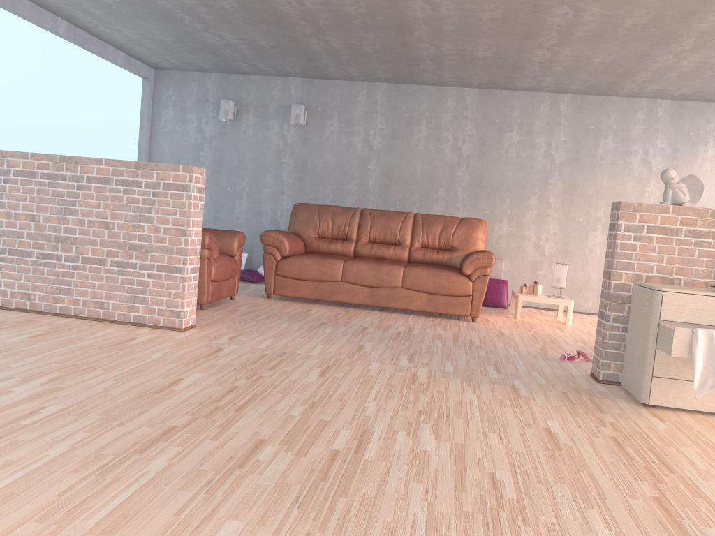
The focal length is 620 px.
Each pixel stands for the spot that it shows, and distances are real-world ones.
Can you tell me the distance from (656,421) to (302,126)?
18.1 ft

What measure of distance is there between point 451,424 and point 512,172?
5.10 m

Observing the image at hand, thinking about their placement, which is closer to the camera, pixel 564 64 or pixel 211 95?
pixel 564 64

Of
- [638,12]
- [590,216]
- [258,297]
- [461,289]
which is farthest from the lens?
[590,216]

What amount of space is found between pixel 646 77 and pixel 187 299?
4.89 m

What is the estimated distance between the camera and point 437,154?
7254 millimetres

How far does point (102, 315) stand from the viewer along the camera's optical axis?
4046 millimetres

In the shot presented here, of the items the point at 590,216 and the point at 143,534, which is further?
the point at 590,216

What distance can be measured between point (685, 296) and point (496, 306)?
3.82 meters

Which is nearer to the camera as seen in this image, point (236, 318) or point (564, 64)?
point (236, 318)

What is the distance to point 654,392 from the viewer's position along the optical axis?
123 inches

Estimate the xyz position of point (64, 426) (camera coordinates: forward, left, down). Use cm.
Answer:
(214, 101, 55)

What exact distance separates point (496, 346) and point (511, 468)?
7.86 feet

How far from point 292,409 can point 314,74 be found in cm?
543

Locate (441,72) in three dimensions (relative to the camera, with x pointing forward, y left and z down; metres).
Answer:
(6.60, -0.90, -2.08)

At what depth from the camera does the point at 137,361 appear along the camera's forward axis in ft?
10.2

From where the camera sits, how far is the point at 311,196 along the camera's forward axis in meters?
7.51

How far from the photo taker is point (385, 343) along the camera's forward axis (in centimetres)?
419

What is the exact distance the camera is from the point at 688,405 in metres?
3.10

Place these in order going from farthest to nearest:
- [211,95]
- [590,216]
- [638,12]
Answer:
1. [211,95]
2. [590,216]
3. [638,12]

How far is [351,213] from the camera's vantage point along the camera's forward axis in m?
6.49

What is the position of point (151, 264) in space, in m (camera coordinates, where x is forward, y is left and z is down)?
(3.97, 1.32, -0.02)

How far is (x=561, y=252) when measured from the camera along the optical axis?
711 centimetres
